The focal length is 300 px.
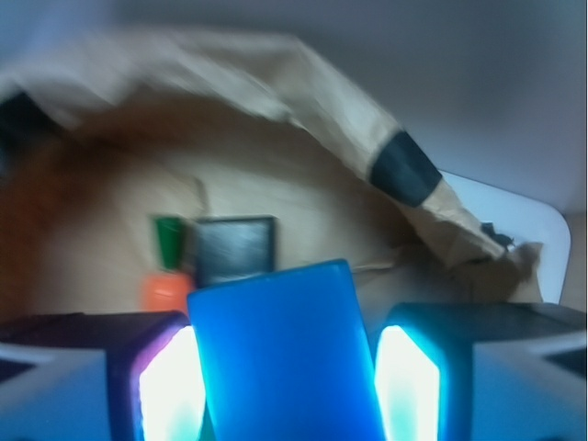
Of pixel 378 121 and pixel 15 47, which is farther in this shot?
pixel 15 47

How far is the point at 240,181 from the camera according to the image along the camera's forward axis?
0.198 metres

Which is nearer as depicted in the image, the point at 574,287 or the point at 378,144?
the point at 378,144

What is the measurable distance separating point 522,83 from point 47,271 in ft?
1.173

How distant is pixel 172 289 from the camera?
167mm

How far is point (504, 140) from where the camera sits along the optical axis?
19.7 centimetres

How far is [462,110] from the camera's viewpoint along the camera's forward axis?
0.656ft

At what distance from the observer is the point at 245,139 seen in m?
0.192

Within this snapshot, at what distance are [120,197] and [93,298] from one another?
2.72 inches

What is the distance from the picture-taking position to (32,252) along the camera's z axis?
0.193m

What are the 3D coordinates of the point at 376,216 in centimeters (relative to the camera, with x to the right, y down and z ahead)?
(6.2, -0.6, 19.3)

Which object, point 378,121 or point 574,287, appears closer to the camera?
point 378,121

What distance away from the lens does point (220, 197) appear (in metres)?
0.198

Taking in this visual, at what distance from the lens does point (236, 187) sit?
0.198 m

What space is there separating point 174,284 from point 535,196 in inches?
9.41

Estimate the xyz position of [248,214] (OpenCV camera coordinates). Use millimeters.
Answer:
(-20, -7, 196)

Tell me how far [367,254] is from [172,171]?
0.451 feet
